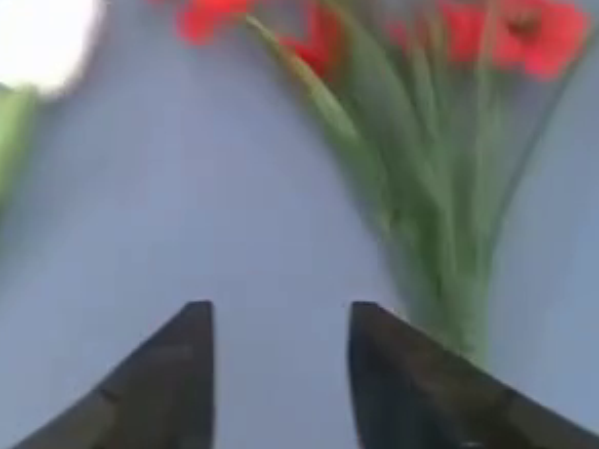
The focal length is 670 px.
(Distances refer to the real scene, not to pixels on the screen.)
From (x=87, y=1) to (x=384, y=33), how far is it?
10.5cm

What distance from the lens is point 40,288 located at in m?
0.216

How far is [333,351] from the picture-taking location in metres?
0.206

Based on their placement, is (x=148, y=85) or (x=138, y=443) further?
(x=148, y=85)

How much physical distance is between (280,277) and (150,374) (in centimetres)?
13.6

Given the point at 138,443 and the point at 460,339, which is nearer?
the point at 138,443

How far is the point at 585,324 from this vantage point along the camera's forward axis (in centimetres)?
20.2

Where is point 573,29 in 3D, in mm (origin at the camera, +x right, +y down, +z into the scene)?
(84, -60, 214)

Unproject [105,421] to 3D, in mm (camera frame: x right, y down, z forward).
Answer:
(-19, 20, 64)

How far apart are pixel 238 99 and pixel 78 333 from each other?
9.5 cm

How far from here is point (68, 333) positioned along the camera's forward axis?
21.2 cm

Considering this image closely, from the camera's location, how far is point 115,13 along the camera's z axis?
0.232m

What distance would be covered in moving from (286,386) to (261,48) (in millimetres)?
112

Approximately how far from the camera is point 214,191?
21.7 centimetres

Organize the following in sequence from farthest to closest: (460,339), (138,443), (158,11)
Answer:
1. (158,11)
2. (460,339)
3. (138,443)

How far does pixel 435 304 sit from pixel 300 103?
77 millimetres

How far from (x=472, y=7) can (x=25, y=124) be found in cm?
15.7

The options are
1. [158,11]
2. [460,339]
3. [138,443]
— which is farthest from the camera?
[158,11]

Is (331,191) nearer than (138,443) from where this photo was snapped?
No

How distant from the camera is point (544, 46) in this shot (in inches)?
8.48

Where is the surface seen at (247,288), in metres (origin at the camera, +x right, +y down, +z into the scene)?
(-0.017, 0.020, 0.211)

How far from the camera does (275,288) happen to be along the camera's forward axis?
0.211 m

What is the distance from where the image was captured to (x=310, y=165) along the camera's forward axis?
0.710ft
